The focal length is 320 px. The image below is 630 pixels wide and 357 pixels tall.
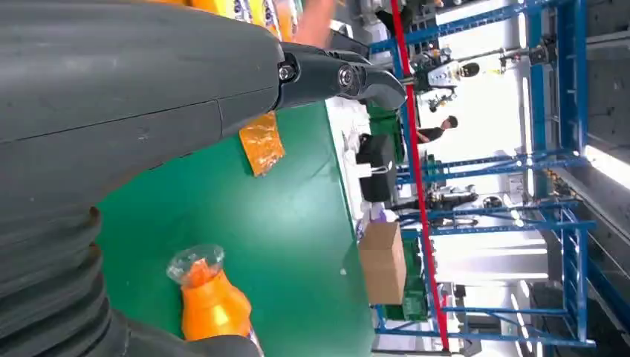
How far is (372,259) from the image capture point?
0.980 meters
